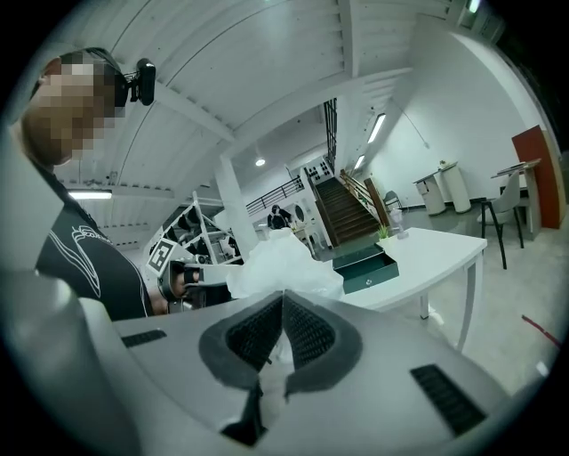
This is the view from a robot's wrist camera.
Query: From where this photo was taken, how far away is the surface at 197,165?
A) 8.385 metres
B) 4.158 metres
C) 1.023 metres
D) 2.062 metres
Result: D
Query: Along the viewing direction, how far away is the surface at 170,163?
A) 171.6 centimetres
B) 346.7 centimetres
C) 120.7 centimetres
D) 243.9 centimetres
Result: A
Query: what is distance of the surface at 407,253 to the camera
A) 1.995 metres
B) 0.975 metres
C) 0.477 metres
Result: C
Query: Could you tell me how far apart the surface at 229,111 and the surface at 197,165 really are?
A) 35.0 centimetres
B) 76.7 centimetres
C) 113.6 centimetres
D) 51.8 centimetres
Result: C
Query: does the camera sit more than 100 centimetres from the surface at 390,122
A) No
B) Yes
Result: B
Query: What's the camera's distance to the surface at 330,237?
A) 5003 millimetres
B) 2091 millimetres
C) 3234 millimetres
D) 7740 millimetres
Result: C
